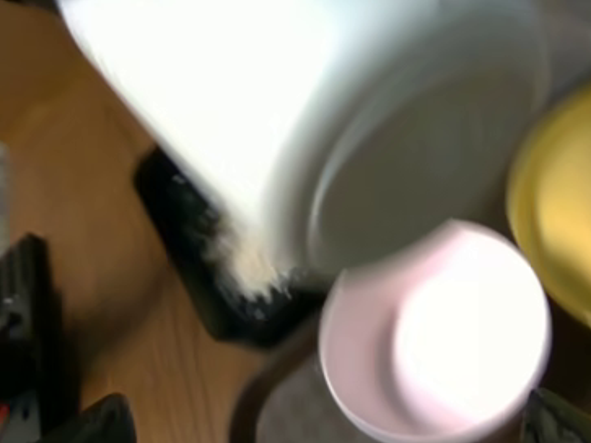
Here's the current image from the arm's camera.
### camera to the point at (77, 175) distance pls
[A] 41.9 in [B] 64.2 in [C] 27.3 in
[C] 27.3 in

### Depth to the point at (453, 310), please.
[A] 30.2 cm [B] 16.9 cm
[A] 30.2 cm

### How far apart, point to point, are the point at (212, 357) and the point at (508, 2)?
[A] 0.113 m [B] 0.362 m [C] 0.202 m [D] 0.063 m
[B] 0.362 m

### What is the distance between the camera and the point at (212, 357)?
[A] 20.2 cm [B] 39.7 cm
[B] 39.7 cm

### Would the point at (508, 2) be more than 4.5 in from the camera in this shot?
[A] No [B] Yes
[A] No

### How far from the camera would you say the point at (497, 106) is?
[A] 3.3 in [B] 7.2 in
[A] 3.3 in

